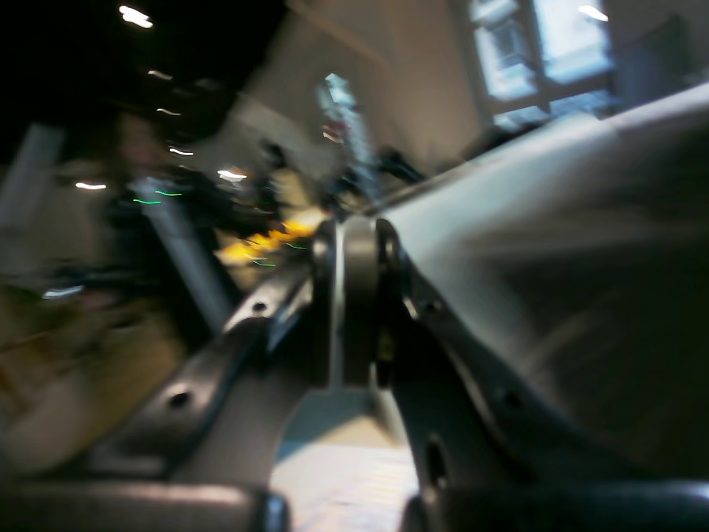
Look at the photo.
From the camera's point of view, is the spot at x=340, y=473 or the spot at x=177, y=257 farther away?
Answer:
The spot at x=177, y=257
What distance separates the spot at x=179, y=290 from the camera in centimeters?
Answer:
138.3 cm
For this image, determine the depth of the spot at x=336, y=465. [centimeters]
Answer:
84.3 cm
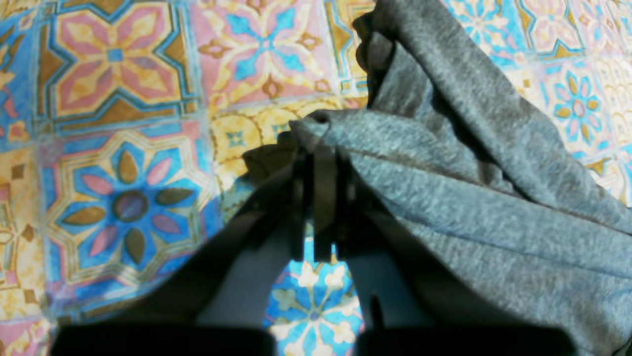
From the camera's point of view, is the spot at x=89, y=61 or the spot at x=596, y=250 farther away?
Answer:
The spot at x=596, y=250
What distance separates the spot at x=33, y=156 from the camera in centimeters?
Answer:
14.2 cm
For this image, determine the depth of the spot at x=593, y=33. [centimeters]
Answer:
25.6 cm
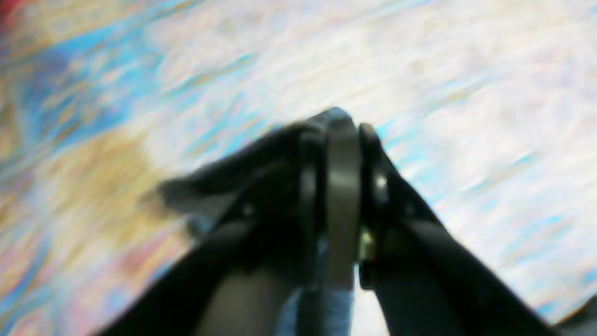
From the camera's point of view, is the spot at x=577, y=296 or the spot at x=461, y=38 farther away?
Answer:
The spot at x=461, y=38
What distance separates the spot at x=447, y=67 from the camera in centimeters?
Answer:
32.4 cm
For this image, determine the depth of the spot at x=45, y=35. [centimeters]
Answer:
36.7 cm
